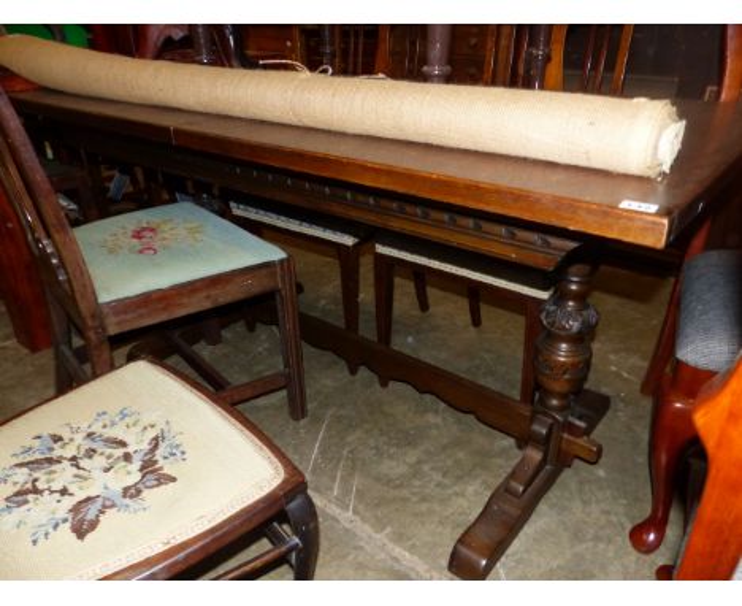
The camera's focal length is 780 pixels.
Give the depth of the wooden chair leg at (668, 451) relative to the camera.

Estimated at 1.52 m.

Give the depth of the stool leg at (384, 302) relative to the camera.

Estimated at 2.09 m.

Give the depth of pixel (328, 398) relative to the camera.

Estimated at 2.09 m.

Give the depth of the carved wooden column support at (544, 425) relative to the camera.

Estimated at 1.68 m.

